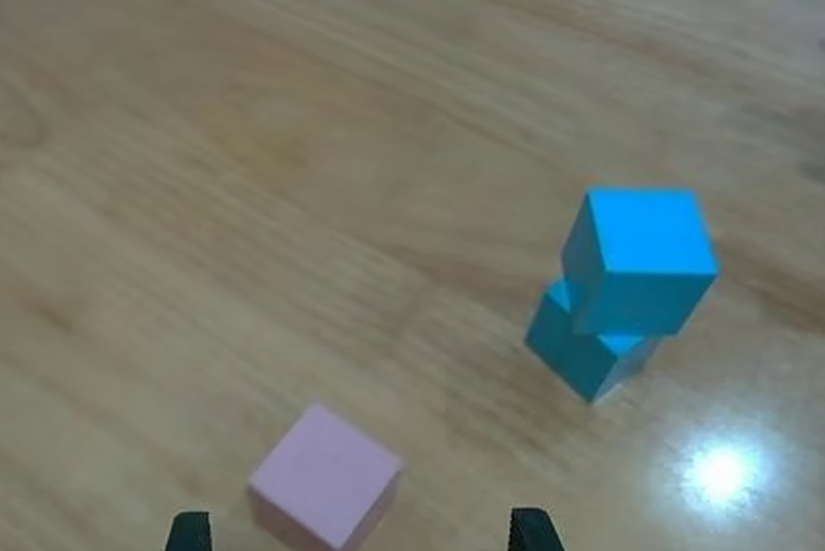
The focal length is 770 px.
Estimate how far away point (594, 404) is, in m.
0.24
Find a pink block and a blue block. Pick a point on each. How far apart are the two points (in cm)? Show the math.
Pink block: at (323, 489), depth ≈ 19.8 cm
Blue block: at (639, 257), depth ≈ 20.2 cm
Difference in the image plane ≈ 10.3 cm
Depth difference = 20.2 − 19.8 = 0.4 cm
Distance = √(difference in the image plane² + depth difference²) = √(10.3² + 0.4²) = 10.3 cm
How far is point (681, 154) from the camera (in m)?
0.30
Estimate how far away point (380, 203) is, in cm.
29.2
